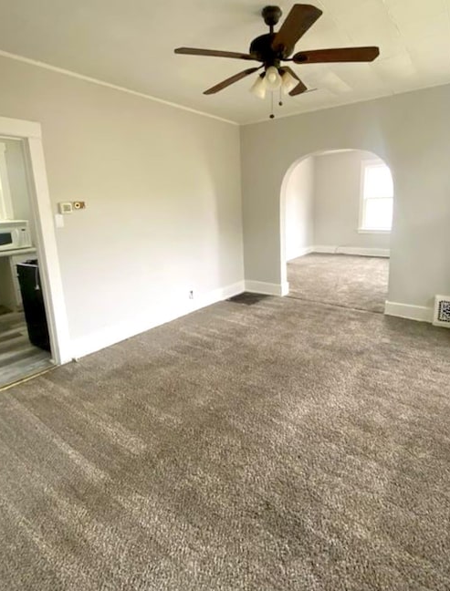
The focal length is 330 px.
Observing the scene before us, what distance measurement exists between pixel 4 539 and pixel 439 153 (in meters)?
4.48

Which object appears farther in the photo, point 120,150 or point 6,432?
point 120,150

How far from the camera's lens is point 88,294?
3.27 metres

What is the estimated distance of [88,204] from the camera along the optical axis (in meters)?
3.11

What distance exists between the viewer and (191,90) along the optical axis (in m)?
3.21

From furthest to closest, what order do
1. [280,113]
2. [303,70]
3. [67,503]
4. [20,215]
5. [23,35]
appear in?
[20,215], [280,113], [303,70], [23,35], [67,503]

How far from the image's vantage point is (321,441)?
6.70 ft

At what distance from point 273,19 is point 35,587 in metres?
2.98

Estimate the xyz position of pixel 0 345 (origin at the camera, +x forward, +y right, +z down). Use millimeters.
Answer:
(3677, -2429, 517)

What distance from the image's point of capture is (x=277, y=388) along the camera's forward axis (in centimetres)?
262

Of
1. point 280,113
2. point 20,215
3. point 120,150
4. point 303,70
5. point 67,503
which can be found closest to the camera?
point 67,503

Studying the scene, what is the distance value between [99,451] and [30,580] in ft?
2.30

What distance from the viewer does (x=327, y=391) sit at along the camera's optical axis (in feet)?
8.32

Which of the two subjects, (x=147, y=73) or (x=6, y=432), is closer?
(x=6, y=432)

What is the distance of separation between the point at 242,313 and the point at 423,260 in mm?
2208

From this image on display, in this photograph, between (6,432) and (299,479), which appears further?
(6,432)

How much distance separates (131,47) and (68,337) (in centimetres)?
251

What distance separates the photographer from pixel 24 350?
3541mm

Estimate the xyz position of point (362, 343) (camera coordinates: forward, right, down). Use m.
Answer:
(3.30, 1.36, 0.46)

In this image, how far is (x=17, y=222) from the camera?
4.61 meters

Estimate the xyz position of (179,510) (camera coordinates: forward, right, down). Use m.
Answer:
(1.66, -0.21, 1.00)

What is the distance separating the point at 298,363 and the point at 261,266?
7.79 feet

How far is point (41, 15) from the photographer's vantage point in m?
1.89
